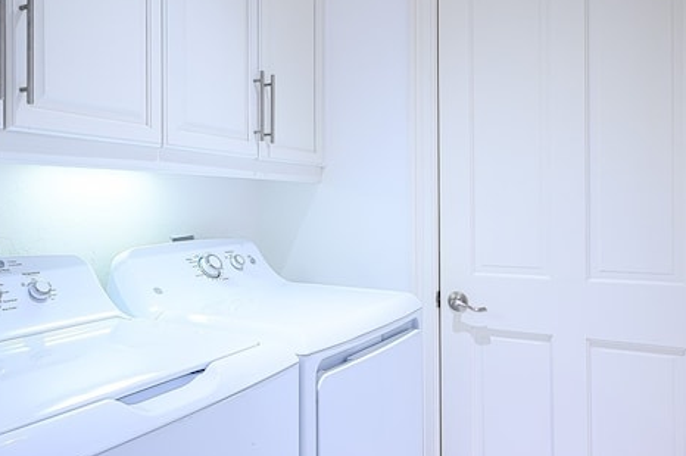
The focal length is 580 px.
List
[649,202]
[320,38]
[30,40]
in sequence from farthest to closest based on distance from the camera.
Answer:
1. [320,38]
2. [649,202]
3. [30,40]

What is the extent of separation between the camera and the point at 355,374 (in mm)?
1352

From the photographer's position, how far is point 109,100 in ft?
3.97

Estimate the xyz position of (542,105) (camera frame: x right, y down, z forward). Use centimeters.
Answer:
(62, -39, 186)

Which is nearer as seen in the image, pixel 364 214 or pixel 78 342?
pixel 78 342

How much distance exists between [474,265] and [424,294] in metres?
0.20

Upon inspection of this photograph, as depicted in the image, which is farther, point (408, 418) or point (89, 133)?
point (408, 418)

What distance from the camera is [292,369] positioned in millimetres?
1155

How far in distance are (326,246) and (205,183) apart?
52cm

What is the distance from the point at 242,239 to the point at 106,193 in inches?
24.1

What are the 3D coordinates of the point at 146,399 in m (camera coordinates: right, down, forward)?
(-0.30, 0.26, 0.87)

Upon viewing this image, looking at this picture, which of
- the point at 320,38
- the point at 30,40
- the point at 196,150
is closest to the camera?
the point at 30,40

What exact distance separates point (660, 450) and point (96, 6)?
1.90 metres

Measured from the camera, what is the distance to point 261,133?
1.72 metres

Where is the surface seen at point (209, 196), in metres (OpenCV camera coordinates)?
(-0.47, -0.11, 2.02)

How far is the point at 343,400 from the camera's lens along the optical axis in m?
1.30

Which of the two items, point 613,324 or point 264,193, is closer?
point 613,324

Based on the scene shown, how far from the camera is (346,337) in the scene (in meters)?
1.35

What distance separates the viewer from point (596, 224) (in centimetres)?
181

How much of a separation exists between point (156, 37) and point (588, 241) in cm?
137

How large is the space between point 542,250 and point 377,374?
75cm

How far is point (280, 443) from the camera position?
110 centimetres

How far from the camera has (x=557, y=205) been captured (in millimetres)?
1852
